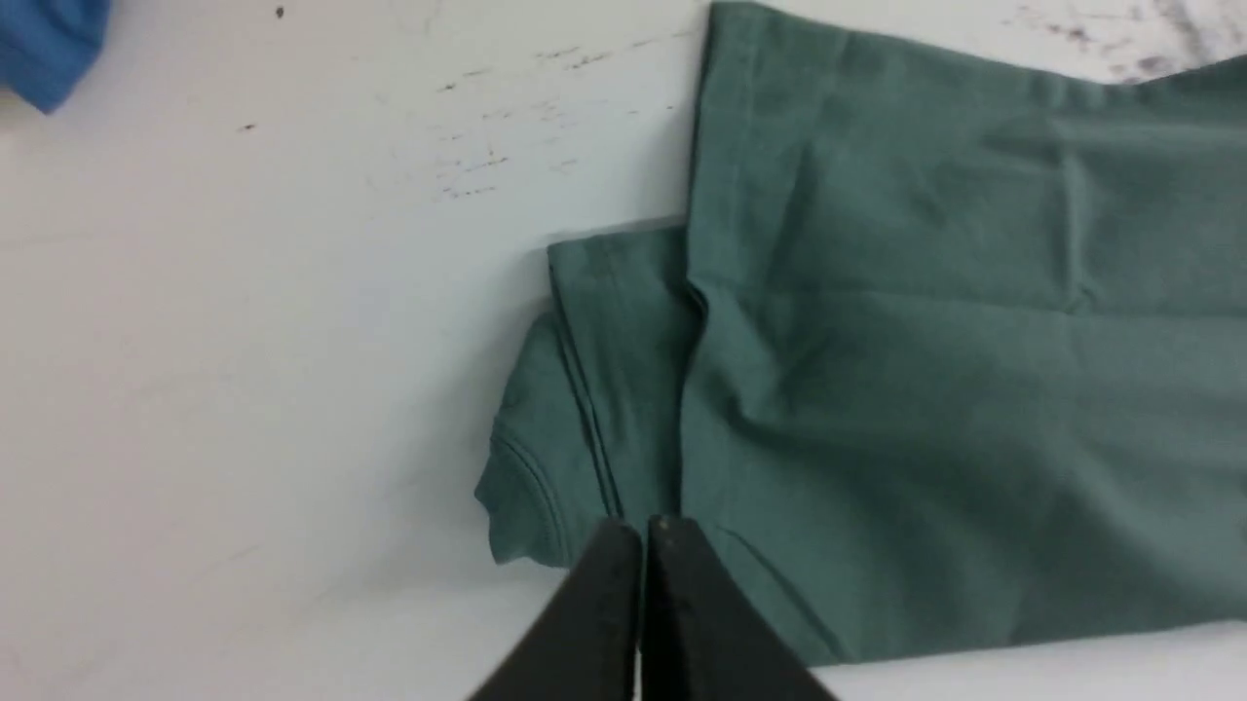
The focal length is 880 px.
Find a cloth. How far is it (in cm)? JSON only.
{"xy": [898, 371], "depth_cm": 33.2}
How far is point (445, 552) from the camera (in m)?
0.357
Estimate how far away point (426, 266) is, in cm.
35.7
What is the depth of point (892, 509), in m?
0.342
